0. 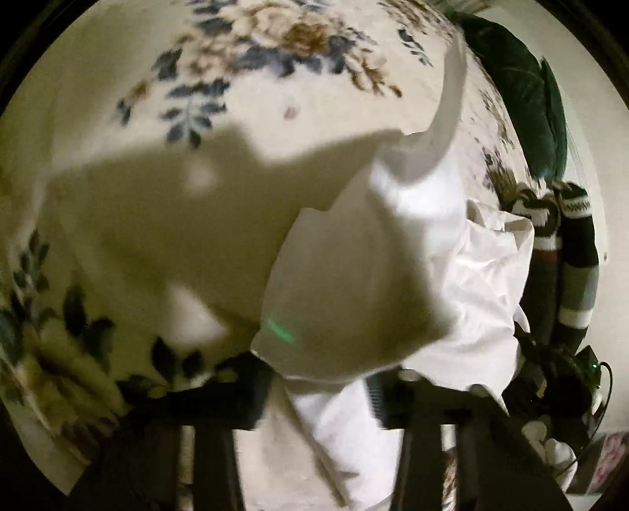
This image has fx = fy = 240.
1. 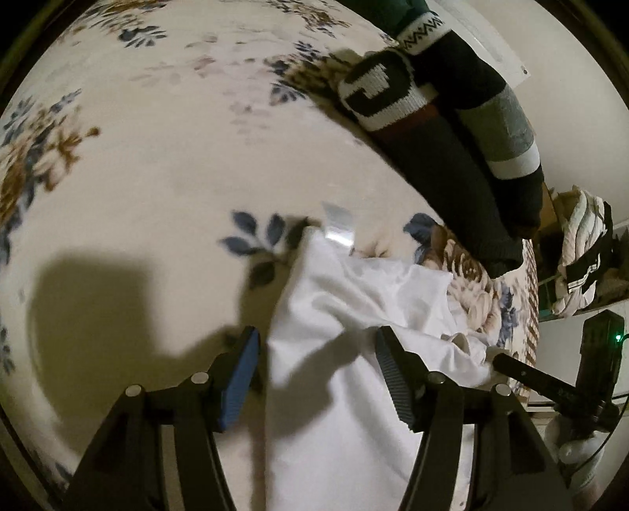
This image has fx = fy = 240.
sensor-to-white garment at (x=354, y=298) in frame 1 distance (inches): 5
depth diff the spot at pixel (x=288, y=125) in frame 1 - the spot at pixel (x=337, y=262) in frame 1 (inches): 1
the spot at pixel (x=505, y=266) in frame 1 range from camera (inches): 9
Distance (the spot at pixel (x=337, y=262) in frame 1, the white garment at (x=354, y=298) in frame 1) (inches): 1
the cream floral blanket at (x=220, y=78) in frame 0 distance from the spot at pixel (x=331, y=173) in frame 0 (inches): 3
